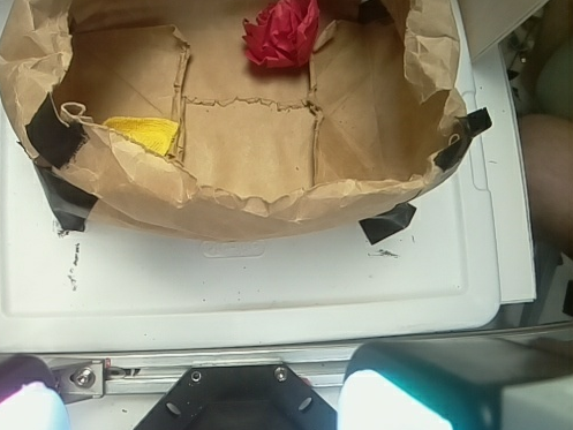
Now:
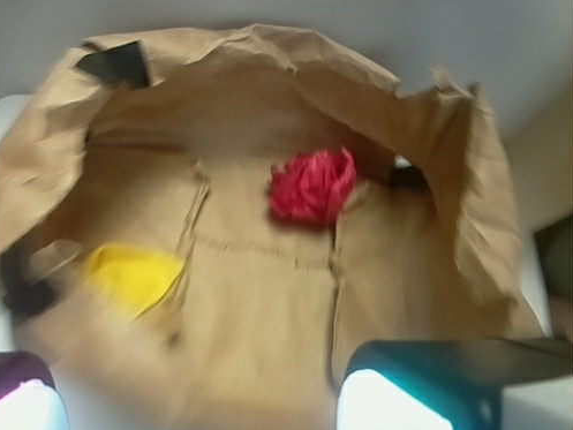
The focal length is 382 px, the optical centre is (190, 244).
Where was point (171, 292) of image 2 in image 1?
[172, 148]
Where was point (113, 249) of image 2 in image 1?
[117, 121]
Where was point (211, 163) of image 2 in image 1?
[189, 29]
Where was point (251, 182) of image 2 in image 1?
[229, 41]
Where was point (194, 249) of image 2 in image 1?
[186, 110]
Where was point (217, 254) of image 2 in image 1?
[206, 111]
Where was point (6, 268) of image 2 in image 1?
[33, 133]
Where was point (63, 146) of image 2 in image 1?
[54, 32]
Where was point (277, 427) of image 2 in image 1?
[275, 243]
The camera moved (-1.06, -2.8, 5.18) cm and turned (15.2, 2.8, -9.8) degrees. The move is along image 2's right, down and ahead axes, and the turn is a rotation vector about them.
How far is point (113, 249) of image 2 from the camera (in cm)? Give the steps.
Match in image 1: (117, 121)
Lens distortion: small
With the camera's turn undone = (117, 121) rotated by (-15.2, -2.8, 9.8) degrees = (114, 214)
Shift in y = 214 - 249 = -35 px
Pixels from centre = 214 - 244 = -30 px
Depth = (focal length × move down - pixels from centre × move ahead) / shift = (382 × (-2.8) - (-30) × 5.18) / (-35) = (-1069.6 - (-155.4)) / (-35) = -914.2 / (-35) = 26.1 cm
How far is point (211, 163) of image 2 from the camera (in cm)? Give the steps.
Match in image 1: (189, 29)
Lens distortion: small
With the camera's turn undone = (189, 29) rotated by (-15.2, -2.8, 9.8) degrees = (196, 148)
Shift in x = 196 - 211 = -15 px
Pixels from centre = 196 - 190 = 6 px
Depth = (focal length × move right - pixels from centre × move ahead) / shift = (382 × (-1.06) - 6 × 5.18) / (-15) = (-404.92 - 31.08) / (-15) = -436 / (-15) = 29.1 cm
